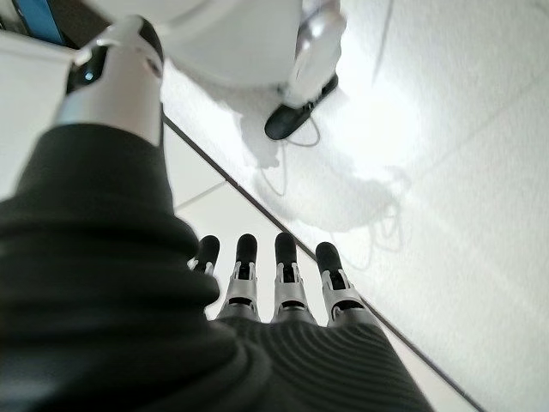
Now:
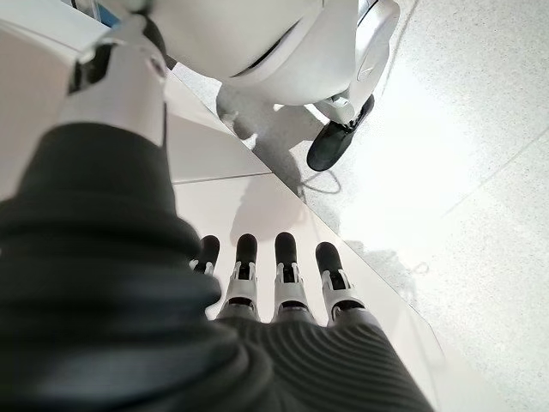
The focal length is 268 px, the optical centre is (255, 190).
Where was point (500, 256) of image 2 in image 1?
[422, 240]
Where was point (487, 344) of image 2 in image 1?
[411, 311]
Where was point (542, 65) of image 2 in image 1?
[464, 72]
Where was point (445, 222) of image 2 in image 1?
[379, 213]
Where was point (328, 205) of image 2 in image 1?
[282, 201]
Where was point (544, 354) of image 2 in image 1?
[456, 317]
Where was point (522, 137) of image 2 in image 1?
[444, 138]
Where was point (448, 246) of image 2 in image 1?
[381, 233]
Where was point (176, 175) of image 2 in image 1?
hidden
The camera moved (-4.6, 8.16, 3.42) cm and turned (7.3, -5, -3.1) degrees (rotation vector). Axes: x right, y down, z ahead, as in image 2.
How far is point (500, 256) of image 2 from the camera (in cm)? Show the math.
Match in image 1: (422, 240)
Lens distortion: too large to triangulate
Estimated depth: about 51.7 cm
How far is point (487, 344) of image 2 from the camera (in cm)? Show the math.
Match in image 1: (411, 311)
Lens distortion: too large to triangulate
Estimated depth: about 52.0 cm
